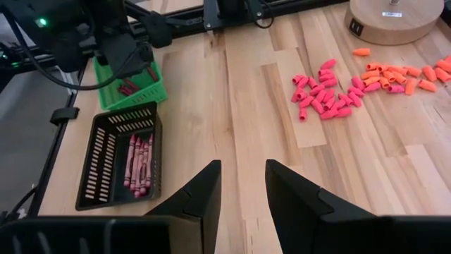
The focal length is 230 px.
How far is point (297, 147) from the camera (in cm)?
33.9
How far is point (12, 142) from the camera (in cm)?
161.2
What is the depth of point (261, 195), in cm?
31.5
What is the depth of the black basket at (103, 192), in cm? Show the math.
Physical span: about 15.0 cm
Edge pixels: (118, 204), (120, 109)
Apparent span = sqrt((120 - 118)^2 + (204 - 109)^2) = 95 px
Depth = focal length * physical span / apparent span = 230 * 15.0 / 95 = 36.3 cm
